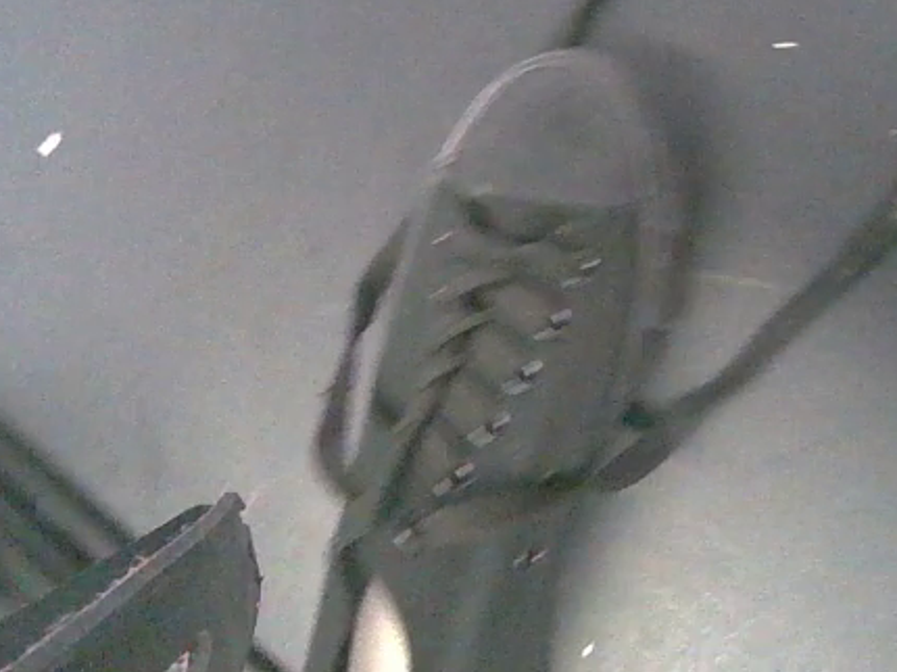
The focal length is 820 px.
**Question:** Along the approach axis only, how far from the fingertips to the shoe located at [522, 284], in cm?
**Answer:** about 13 cm

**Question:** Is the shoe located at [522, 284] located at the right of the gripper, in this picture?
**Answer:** no

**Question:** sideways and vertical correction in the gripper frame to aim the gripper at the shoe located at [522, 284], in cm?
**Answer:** 2 cm to the left and 3 cm down

